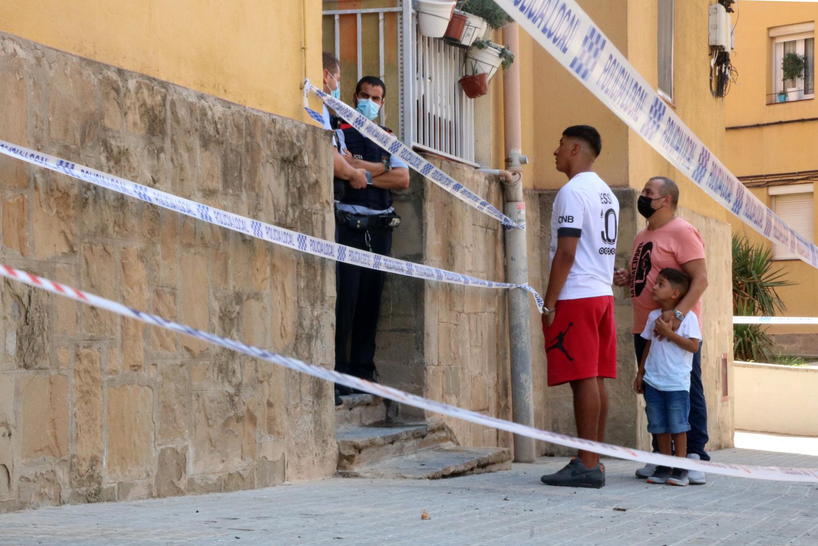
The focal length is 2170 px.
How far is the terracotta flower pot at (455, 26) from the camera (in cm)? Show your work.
Endpoints: (461, 12), (451, 41)
Physical size ≈ 22.2 cm
Apparent size = sqrt((461 - 451)^2 + (41 - 12)^2) = 31 px
Distance from the camera = focal length * physical size / apparent size = 2170 * 22.2 / 31 = 1554.0 cm
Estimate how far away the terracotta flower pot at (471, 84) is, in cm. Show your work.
Endpoints: (458, 82), (487, 82)
Physical size ≈ 22.0 cm
Apparent size = 487 - 458 = 29 px
Distance from the camera = focal length * physical size / apparent size = 2170 * 22.0 / 29 = 1646.2 cm
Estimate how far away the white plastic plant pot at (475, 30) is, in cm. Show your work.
Endpoints: (475, 15), (468, 47)
Physical size ≈ 23.9 cm
Apparent size = sqrt((475 - 468)^2 + (47 - 15)^2) = 33 px
Distance from the camera = focal length * physical size / apparent size = 2170 * 23.9 / 33 = 1571.6 cm
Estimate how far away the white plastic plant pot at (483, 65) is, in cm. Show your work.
Endpoints: (465, 63), (501, 63)
Physical size ≈ 27.1 cm
Apparent size = 501 - 465 = 36 px
Distance from the camera = focal length * physical size / apparent size = 2170 * 27.1 / 36 = 1633.5 cm
